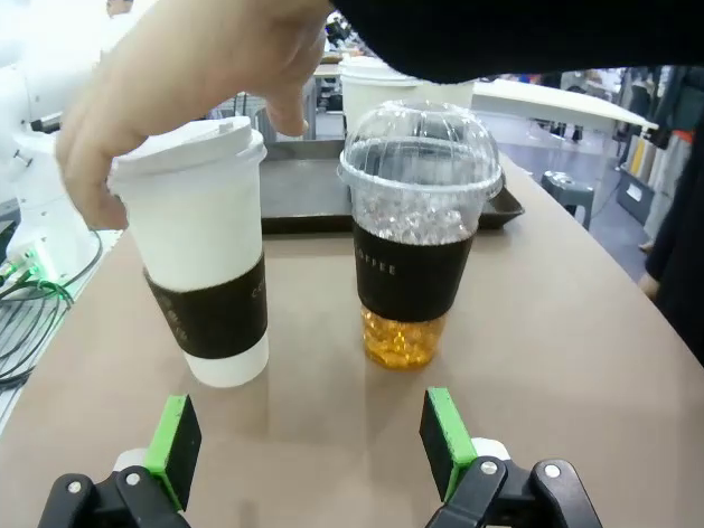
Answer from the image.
Question: Depth ordering question: point (654, 484) in front of point (667, 201) relative to the camera? (Y/N)
Answer: Y

Question: How far back from point (494, 501) is point (33, 160) along the optical axis (meters)? Leave out the unit.
Answer: 0.403

Question: quick q: point (186, 302) under 0.4 meters from the cam? (Y/N)
Answer: Y

Question: What's the depth of point (488, 358) in this frame (meters)? Leave out the unit.
Answer: 0.290

